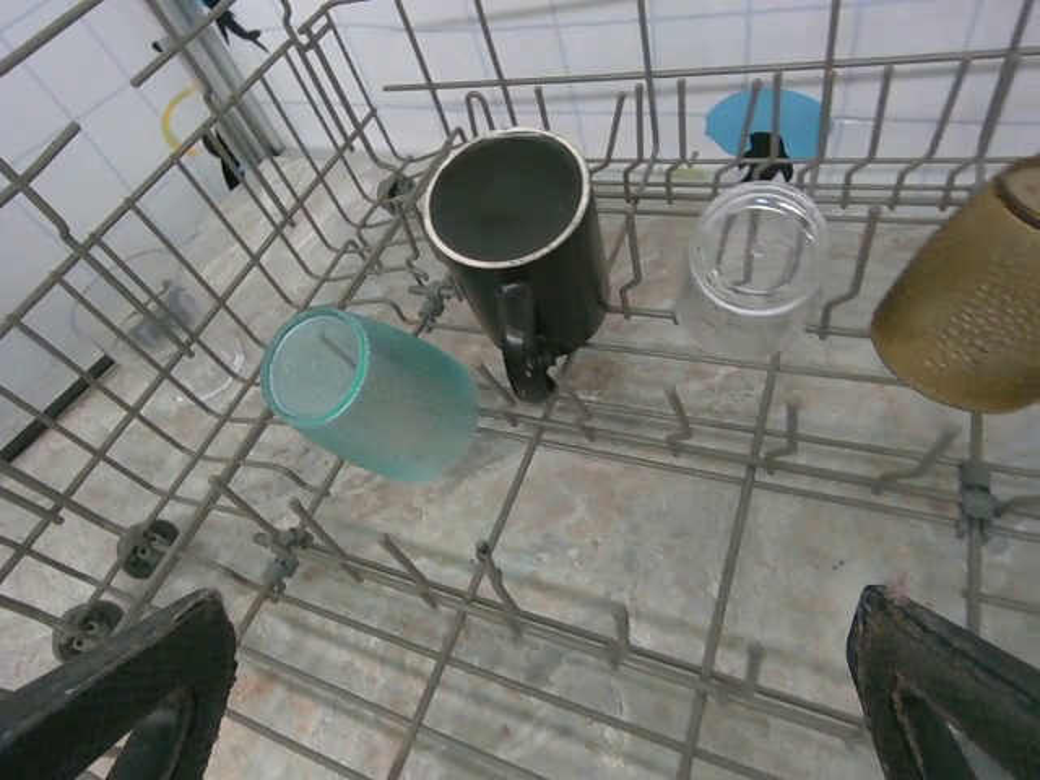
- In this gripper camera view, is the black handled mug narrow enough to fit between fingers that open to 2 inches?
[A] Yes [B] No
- [B]
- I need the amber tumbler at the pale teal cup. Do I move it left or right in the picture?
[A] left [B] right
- [A]
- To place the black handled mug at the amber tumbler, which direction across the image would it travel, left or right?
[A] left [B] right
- [B]
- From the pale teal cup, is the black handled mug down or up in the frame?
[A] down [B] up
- [B]
